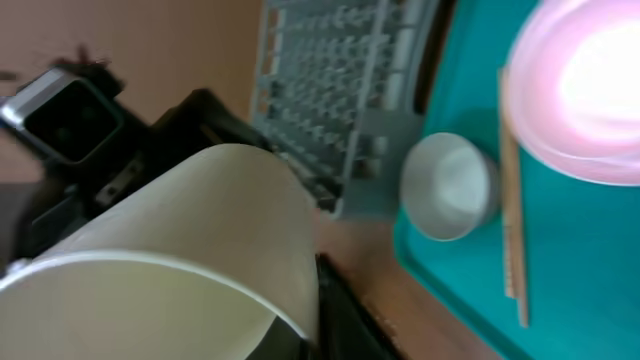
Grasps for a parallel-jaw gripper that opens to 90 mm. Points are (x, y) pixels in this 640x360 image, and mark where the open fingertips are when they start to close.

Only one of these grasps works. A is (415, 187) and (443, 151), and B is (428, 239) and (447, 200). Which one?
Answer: B

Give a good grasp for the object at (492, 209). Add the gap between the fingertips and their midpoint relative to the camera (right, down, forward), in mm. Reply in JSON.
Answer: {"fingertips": [[452, 209], [453, 247]], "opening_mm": 43, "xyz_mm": [159, 58, 378]}

